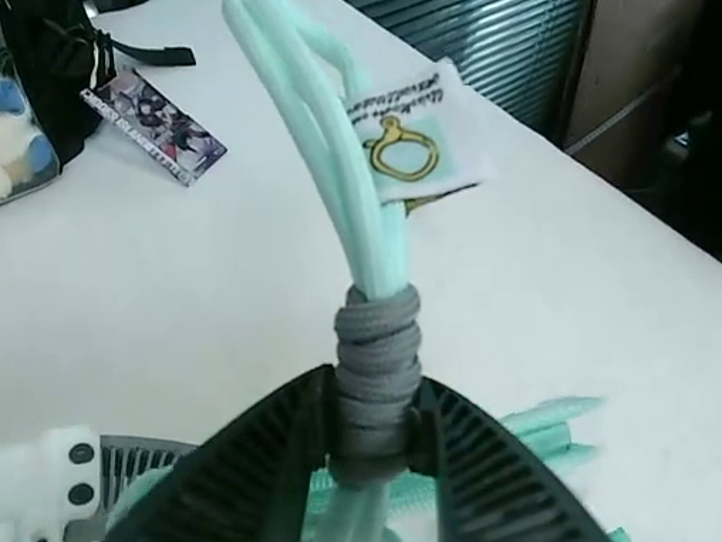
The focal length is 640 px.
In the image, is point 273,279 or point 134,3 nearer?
point 273,279

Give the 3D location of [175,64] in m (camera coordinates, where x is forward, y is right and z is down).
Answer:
(0.554, -0.155, -0.173)

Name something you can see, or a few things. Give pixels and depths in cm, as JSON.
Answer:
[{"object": "black bag", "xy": [30, 34], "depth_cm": 42.9}, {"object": "grey wrapped binding", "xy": [375, 340], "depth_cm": 12.3}, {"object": "flat printed card", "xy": [152, 120], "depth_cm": 47.7}]

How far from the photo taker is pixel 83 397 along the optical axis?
36.7cm

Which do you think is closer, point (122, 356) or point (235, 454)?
point (235, 454)

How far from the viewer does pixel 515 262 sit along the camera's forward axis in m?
0.452

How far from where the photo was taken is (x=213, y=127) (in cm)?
51.4

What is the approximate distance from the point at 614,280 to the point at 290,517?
0.394 metres

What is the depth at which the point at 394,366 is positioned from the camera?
0.123 meters

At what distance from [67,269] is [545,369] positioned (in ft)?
1.020

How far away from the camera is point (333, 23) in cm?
62.0

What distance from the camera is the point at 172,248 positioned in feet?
1.436

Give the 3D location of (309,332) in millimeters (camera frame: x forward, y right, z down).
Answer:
(407, -33, 39)

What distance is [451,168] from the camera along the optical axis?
12.3 cm

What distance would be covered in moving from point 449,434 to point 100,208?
0.398 meters

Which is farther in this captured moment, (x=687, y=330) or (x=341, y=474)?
(x=687, y=330)

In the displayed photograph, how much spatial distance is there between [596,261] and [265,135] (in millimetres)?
271

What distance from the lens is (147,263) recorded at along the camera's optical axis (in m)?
0.427
